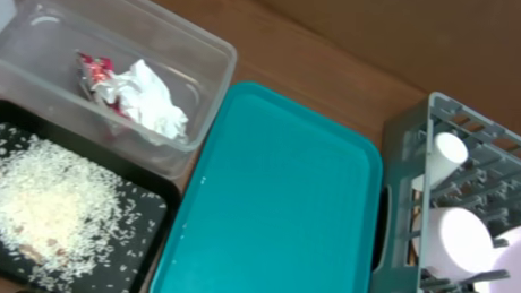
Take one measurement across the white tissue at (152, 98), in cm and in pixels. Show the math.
True size ≈ 12.3 cm
Edges: (111, 75), (186, 117)
Size in pixels = √((186 - 111)² + (117 - 75)²) = 86 px
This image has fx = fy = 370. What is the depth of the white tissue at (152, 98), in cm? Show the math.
Depth = focal length × true size / size in pixels = 370 × 12.3 / 86 = 52.9 cm
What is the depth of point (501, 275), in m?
0.545
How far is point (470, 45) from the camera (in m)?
0.658
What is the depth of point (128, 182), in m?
0.496
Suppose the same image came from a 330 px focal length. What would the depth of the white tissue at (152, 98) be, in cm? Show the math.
Depth = focal length × true size / size in pixels = 330 × 12.3 / 86 = 47.2 cm
